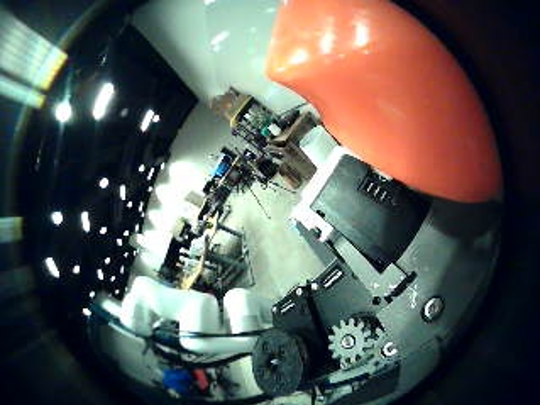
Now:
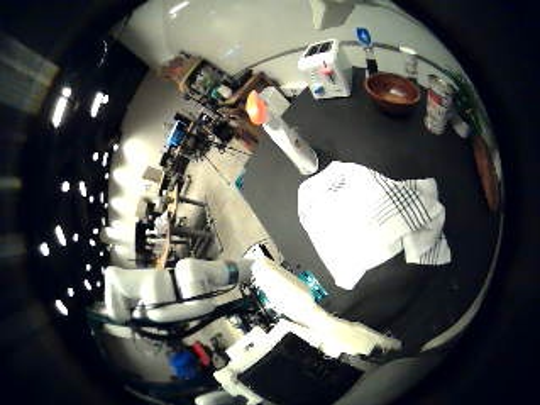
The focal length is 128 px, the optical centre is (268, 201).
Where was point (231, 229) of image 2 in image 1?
[266, 265]
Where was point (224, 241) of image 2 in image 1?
[257, 275]
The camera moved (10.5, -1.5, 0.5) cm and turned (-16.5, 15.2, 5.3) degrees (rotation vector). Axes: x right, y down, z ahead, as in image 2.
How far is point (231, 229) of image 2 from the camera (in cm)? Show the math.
Match in image 1: (266, 265)
Lens distortion: small
With the camera's turn undone = (266, 265) rotated by (16.5, -15.2, -5.3) degrees = (237, 226)
Parallax in x = 237 - 231 = 6 px, too small to triangulate
Estimated depth ≈ 182.1 cm
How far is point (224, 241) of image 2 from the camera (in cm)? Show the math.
Match in image 1: (257, 275)
Lens distortion: too large to triangulate
Estimated depth ≈ 187.0 cm
